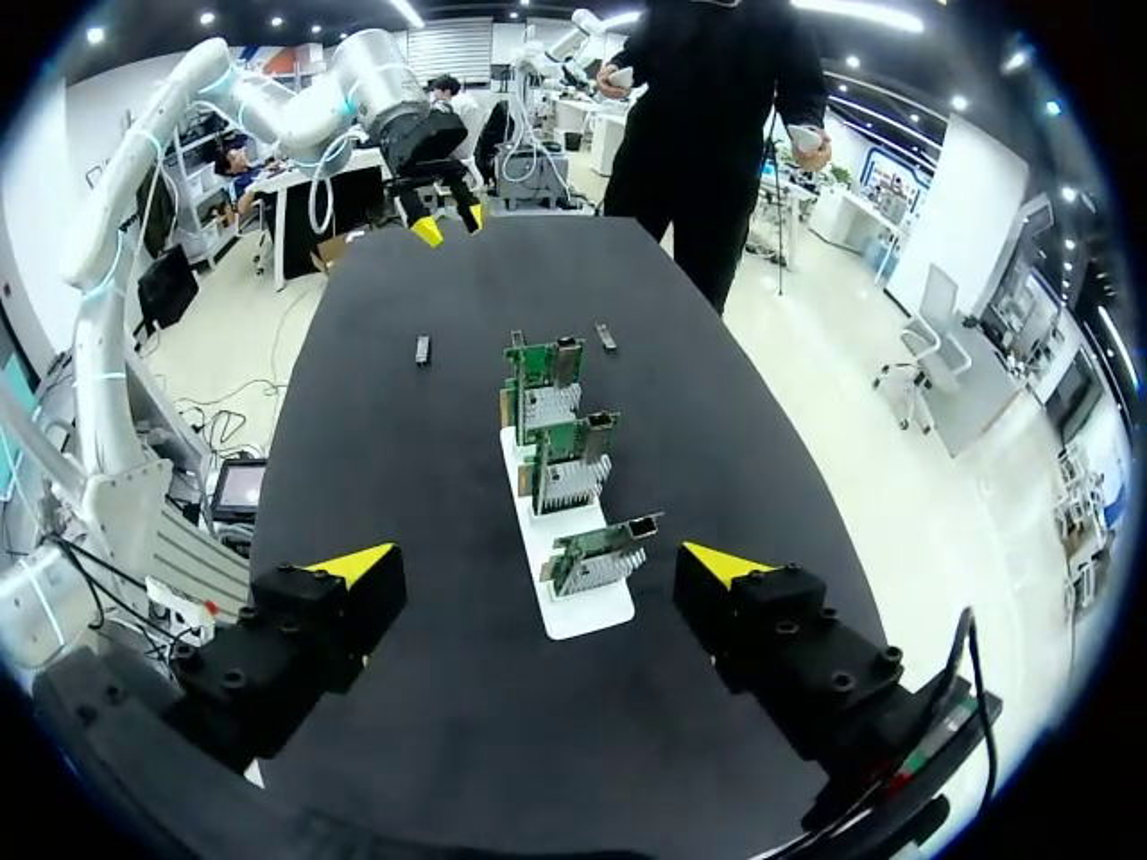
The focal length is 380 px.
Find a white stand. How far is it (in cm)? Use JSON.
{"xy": [603, 608], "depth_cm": 30.1}
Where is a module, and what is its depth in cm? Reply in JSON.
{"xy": [592, 559], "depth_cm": 22.3}
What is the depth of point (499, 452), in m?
0.398
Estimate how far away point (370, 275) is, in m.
0.612
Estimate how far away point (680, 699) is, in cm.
24.8
